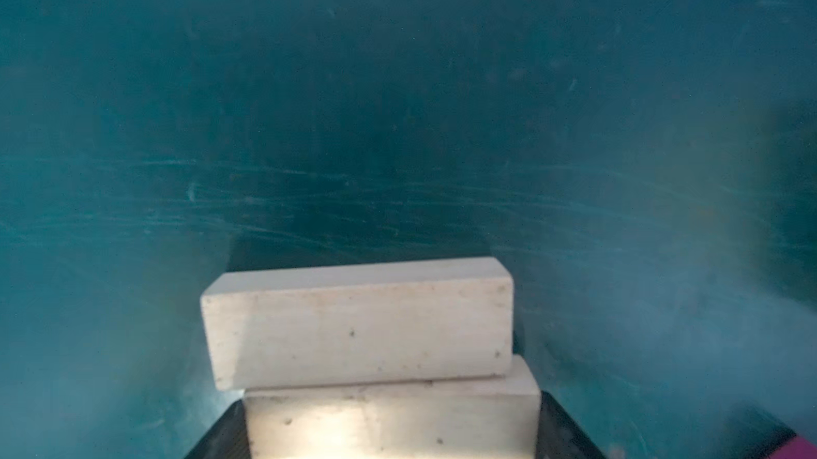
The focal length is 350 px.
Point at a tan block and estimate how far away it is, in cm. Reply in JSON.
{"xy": [391, 435], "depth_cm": 8.7}
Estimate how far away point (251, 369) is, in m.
0.085
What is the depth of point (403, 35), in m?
0.084
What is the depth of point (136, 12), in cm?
8.3
